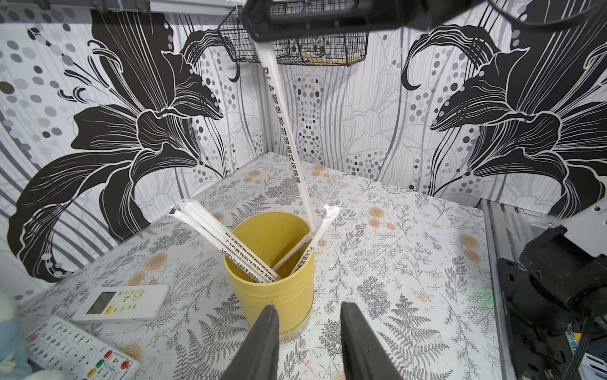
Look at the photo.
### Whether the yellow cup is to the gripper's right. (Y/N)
N

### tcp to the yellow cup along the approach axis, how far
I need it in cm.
20.8 cm

